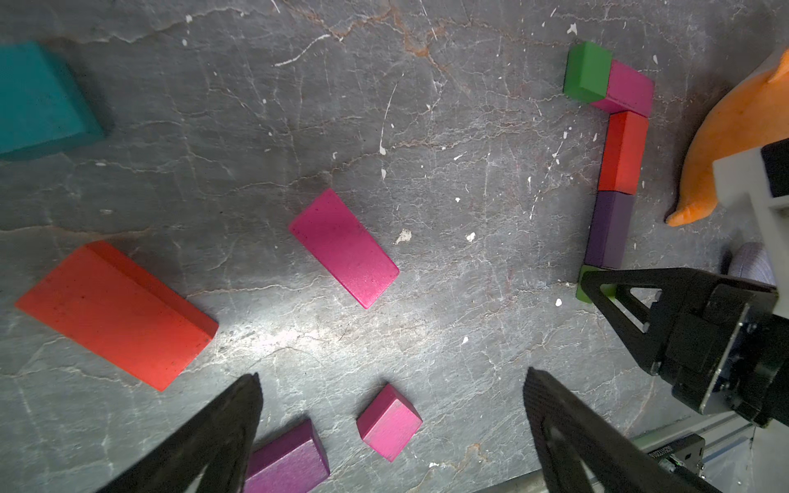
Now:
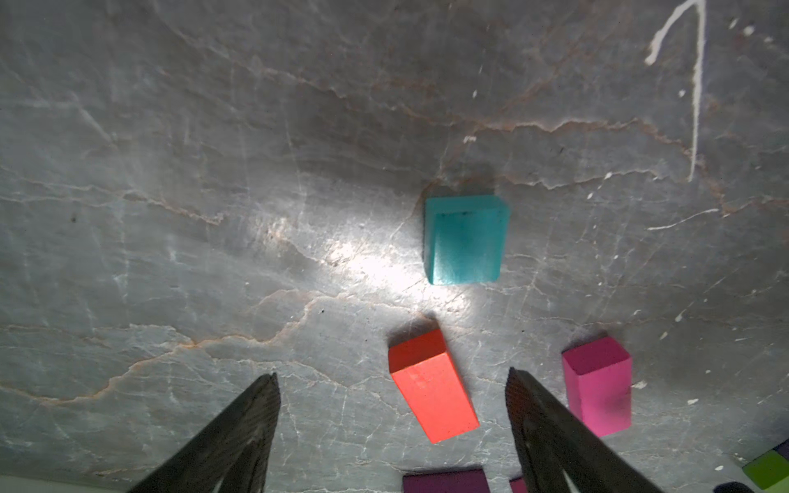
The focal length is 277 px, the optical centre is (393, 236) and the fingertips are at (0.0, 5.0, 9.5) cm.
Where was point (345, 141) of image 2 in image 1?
out of view
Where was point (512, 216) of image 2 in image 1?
[103, 78]
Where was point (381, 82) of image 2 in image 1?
out of view
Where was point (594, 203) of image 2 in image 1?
[195, 48]
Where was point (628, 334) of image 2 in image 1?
[346, 182]
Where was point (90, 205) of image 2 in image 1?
out of view
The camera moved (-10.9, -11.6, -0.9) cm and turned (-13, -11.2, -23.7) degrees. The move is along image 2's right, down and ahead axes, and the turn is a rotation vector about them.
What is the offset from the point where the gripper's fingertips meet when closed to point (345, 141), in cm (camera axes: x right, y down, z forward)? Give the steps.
In image 1: out of view, so can't triangulate
Depth by eye ≈ 10.1 cm
Right of the camera ≈ -1.7 cm
Down from the camera ≈ -3.3 cm
Offset = (right, down, depth) − fingertips = (-1.7, -3.3, 10.1) − (0.0, 5.0, 9.5) = (-1.7, -8.3, 0.6) cm
Between the fingers? no
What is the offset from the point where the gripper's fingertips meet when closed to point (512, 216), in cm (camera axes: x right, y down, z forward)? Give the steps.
In image 1: (103, 78)
Lens distortion: small
Without the rotation = (103, 78) rotated by (13, 11.2, 23.7) degrees = (250, -89)
Disparity in y = -89 − 216 = -305 px
Pixels from centre = -89 − 236 = -325 px
Depth = (focal length × move down − pixels from centre × move ahead) ÷ disparity = (277 × (-11.6) − (-325) × (-0.9)) ÷ (-305) = (-3213.2 − 292.5) ÷ (-305) = -3505.7 ÷ (-305) = 11.5 cm
Right of the camera = (x − centre x) × depth ÷ focal length = (512 − 393) × 11.5 ÷ 277 = 4.9 cm
Down from the camera = (y − centre y) × depth ÷ focal length = (216 − 236) × 11.5 ÷ 277 = -0.8 cm
Offset = (right, down, depth) − fingertips = (4.9, -0.8, 11.5) − (0.0, 5.0, 9.5) = (4.9, -5.8, 2.0) cm
Between the fingers? no
